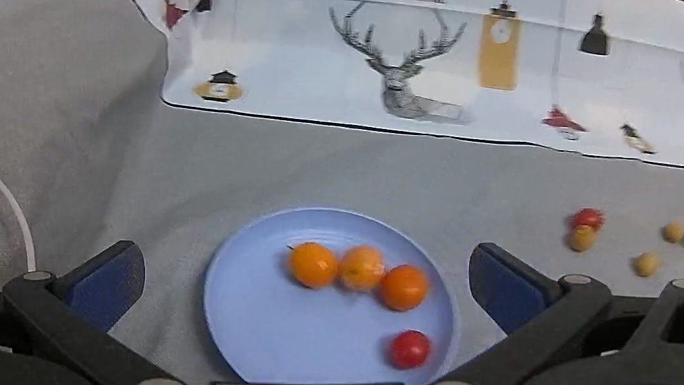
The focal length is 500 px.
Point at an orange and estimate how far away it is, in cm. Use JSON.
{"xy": [404, 287], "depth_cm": 37.8}
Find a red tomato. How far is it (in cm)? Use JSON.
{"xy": [408, 351], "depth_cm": 33.5}
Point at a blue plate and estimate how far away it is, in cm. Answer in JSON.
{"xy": [277, 330], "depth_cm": 35.4}
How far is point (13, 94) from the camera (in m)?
0.302
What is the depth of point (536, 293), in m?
0.098
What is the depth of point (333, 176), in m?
0.512
